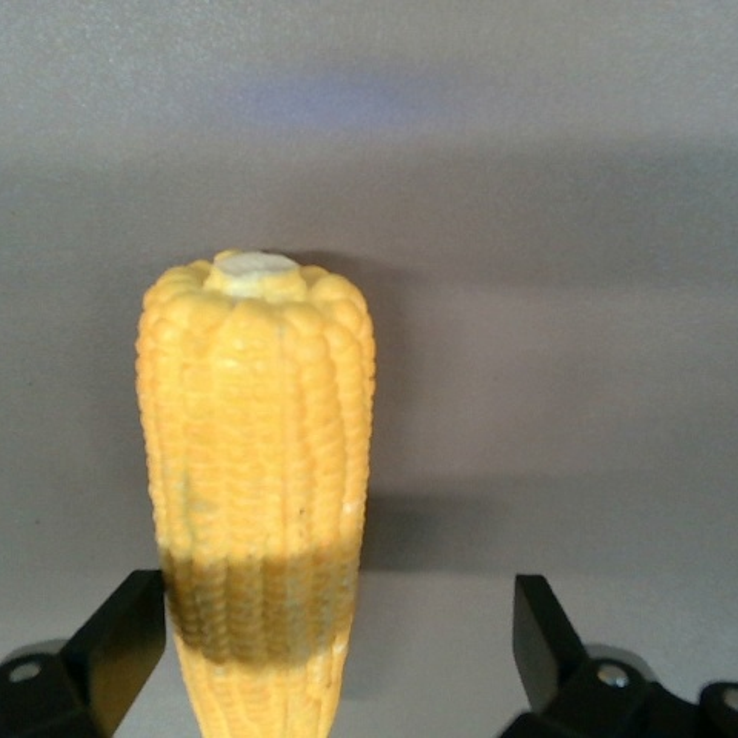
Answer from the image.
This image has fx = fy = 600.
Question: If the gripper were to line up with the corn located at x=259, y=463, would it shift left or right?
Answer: left

